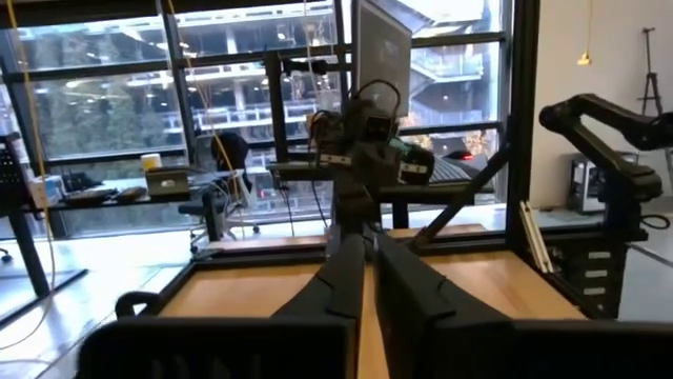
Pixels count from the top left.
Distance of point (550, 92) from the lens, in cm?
About 272.2 cm.

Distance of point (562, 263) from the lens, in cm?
About 76.3 cm.

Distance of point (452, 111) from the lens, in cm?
About 312.1 cm.

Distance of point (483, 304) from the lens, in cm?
About 6.2 cm.

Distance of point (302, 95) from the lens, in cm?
About 295.5 cm.

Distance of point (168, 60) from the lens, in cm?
About 316.2 cm.

